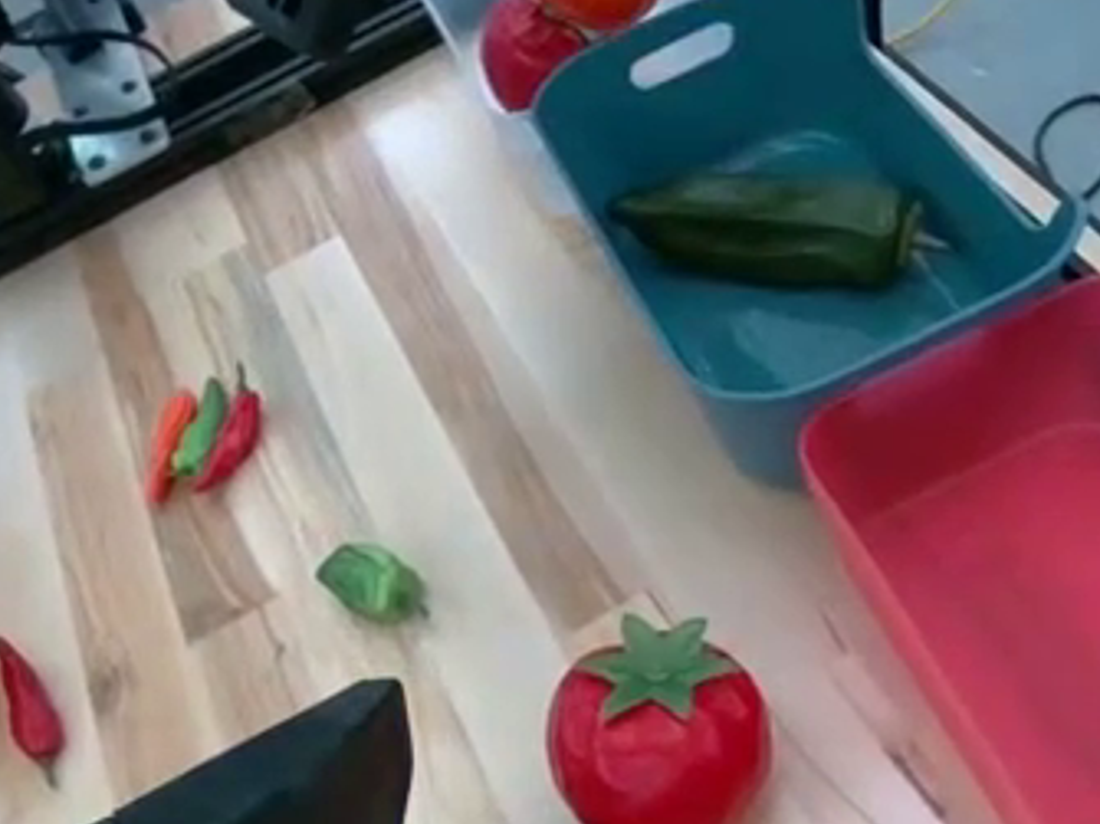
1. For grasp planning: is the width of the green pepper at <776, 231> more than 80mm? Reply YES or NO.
NO
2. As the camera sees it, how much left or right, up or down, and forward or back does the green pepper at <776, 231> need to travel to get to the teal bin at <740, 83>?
left: 13mm, up: 75mm, forward: 33mm
